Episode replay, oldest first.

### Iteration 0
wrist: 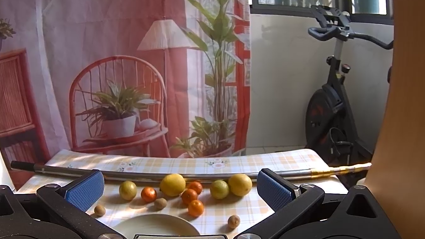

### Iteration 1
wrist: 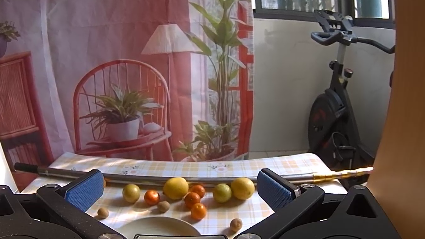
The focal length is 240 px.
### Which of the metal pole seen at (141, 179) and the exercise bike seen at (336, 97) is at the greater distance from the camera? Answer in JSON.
{"value": "exercise bike"}

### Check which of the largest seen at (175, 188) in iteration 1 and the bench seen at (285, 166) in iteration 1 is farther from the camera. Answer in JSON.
{"value": "bench"}

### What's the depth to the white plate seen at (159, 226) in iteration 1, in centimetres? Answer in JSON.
{"value_cm": 47.4}

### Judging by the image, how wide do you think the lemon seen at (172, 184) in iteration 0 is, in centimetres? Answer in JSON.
{"value_cm": 5.8}

